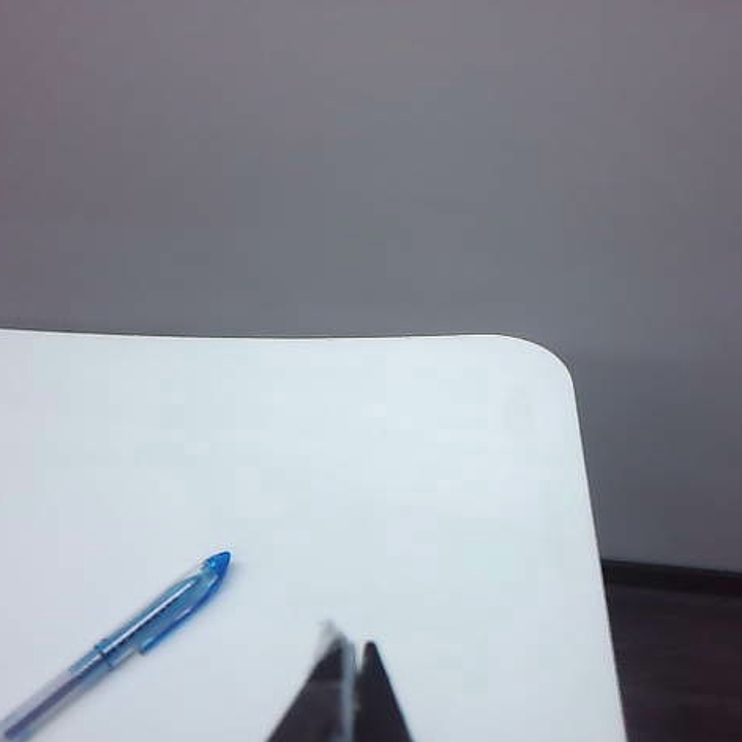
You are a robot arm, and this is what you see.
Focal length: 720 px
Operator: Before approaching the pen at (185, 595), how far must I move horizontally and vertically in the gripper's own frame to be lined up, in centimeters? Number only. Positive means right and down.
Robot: -10.1, 17.4
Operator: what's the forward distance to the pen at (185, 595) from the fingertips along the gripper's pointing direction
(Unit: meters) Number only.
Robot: 0.163
